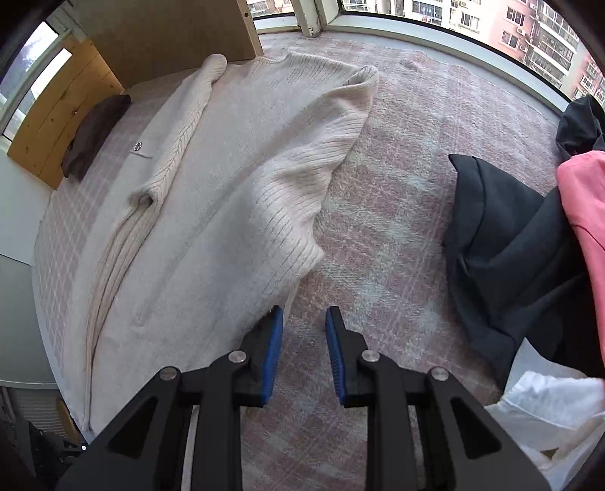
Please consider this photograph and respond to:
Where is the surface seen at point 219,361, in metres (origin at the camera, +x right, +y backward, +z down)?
(-0.029, -0.073, 0.038)

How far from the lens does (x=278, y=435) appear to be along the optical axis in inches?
4.41

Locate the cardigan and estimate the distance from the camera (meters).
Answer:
(212, 196), 0.166 meters

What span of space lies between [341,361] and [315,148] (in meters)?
0.12

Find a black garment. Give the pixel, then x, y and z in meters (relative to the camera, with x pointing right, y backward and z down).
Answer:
(503, 246), at (0.105, -0.090, -0.003)

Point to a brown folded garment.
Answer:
(94,132)

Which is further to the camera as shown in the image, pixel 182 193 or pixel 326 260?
pixel 182 193

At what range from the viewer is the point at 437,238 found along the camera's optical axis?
0.394 feet

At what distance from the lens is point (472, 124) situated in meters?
0.13

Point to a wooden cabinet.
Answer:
(56,113)

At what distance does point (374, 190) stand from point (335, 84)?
115mm

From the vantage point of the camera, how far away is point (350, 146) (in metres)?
0.14

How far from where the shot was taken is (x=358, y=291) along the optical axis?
12.4 centimetres

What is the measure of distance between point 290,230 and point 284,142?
8.4 cm

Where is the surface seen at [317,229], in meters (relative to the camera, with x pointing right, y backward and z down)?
(0.008, -0.139, -0.014)

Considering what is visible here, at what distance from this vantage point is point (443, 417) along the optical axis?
46mm

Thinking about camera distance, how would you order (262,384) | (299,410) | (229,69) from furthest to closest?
(229,69), (299,410), (262,384)

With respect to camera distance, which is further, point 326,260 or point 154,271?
point 154,271

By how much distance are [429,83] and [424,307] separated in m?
0.20

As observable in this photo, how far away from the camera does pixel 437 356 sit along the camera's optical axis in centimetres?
10.3

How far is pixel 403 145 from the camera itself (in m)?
0.14
